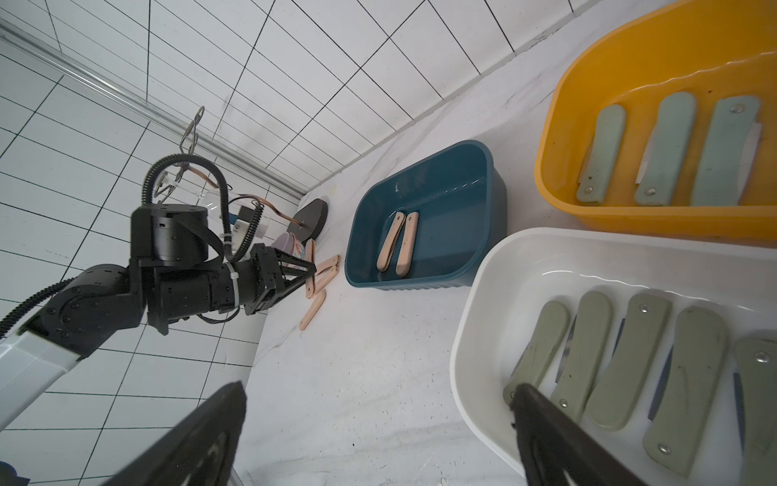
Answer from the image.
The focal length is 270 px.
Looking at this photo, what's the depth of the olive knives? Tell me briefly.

19.8 centimetres or so.

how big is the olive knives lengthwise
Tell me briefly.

Around 9.9 centimetres, longest side.

